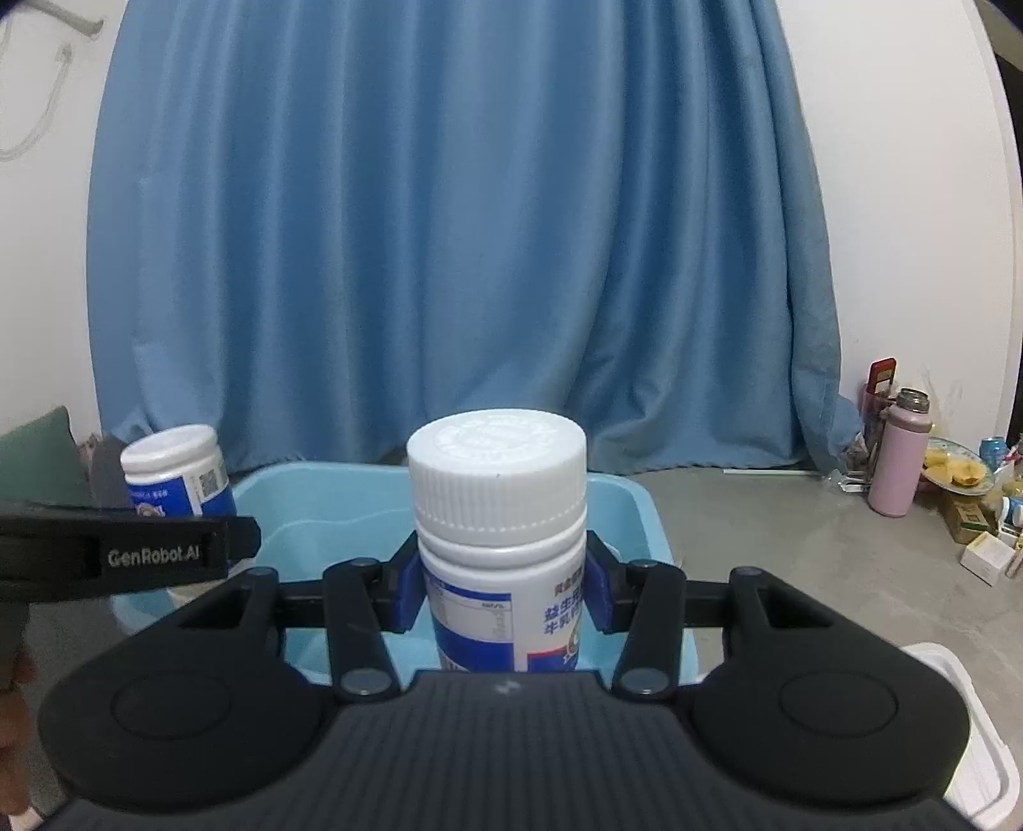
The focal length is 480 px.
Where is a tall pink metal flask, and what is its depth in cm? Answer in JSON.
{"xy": [907, 422], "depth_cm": 49.8}
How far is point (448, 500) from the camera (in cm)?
9.7
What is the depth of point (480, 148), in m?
0.660
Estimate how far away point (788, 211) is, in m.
0.586
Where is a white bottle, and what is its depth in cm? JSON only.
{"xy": [499, 480], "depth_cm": 9.4}
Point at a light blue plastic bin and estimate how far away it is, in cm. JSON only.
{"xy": [321, 514], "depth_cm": 37.6}
